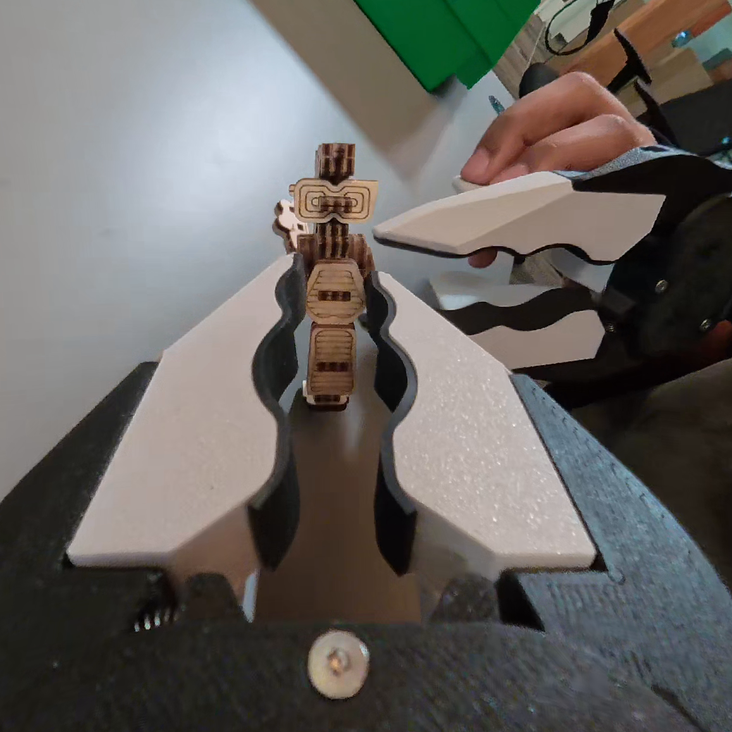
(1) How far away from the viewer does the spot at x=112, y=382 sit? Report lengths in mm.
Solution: Roughly 142 mm
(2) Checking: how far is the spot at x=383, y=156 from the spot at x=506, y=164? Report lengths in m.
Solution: Roughly 0.126 m
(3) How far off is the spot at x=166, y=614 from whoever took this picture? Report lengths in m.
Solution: Roughly 0.064 m
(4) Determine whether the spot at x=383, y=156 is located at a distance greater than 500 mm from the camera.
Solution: No
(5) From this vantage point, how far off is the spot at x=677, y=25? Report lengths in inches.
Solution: Roughly 86.2 in
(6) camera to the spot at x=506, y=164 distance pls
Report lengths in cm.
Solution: Roughly 19.4 cm
